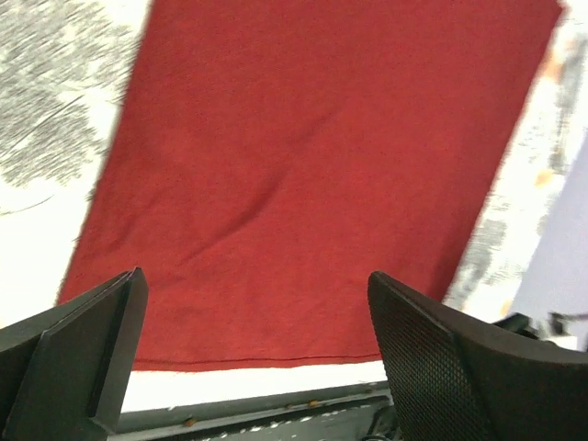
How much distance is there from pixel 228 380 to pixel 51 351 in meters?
0.28

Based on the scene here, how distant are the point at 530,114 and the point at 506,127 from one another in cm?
6.4

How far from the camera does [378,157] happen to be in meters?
0.38

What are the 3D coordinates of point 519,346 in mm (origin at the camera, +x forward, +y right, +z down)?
(77, 42, 24)

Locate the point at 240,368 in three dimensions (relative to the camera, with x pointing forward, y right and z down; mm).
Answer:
(343, -48, 131)

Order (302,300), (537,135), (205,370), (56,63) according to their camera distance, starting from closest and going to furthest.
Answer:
(56,63)
(205,370)
(302,300)
(537,135)

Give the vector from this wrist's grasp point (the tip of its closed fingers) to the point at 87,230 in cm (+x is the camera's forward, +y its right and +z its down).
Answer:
(7.4, -10.7, -1.5)

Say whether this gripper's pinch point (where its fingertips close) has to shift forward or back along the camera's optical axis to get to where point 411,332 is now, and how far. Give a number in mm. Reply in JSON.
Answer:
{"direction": "back", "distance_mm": 41}

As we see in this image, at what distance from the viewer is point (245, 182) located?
0.29 meters

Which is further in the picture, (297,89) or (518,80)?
(518,80)

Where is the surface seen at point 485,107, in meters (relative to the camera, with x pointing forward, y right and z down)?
(0.483, 0.223, -0.133)

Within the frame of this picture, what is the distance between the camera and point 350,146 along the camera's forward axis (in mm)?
351

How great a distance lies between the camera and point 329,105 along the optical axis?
320 millimetres

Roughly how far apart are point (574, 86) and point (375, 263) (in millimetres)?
472

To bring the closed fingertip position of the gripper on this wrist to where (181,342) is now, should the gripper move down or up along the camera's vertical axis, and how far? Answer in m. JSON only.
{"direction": "down", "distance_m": 0.072}

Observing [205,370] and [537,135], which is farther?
[537,135]

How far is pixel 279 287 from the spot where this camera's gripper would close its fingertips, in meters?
0.20

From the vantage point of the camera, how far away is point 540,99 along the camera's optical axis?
1.892 ft

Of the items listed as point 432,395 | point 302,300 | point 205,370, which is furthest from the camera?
point 302,300

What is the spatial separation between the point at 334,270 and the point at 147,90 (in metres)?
0.24

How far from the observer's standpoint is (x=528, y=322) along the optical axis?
1.690 feet

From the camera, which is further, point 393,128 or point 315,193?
point 393,128

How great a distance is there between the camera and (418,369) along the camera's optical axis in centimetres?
10.3

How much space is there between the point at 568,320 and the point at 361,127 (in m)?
0.40

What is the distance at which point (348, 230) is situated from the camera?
383mm

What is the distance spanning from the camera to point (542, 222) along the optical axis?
73.7 cm

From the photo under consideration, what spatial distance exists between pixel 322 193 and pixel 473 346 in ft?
0.89
